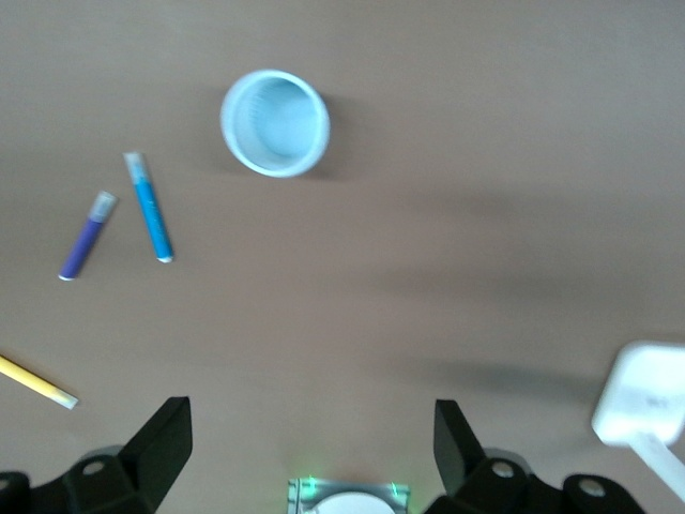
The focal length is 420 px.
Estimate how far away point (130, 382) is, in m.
0.59
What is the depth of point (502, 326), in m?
0.55
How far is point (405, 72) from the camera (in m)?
0.44
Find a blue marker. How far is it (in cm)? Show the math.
Pixel: (134, 160)
Edges: (131, 152), (167, 261)
Apparent size = sqrt((167 - 131)^2 + (261 - 152)^2) = 115 px
Real size ≈ 13.3 cm
Distance from the camera = focal length * real size / apparent size = 420 * 13.3 / 115 = 48.6 cm
